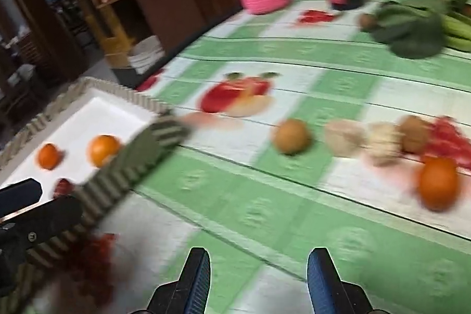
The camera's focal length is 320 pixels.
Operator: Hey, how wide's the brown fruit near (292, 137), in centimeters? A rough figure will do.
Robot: The brown fruit near (292, 137): about 3 cm.
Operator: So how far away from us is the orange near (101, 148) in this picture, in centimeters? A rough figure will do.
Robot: The camera is 27 cm from the orange near (101, 148).
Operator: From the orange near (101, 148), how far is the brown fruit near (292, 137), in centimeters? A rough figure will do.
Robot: 17 cm
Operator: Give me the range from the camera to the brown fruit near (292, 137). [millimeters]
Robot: Somewhere near 227 mm.
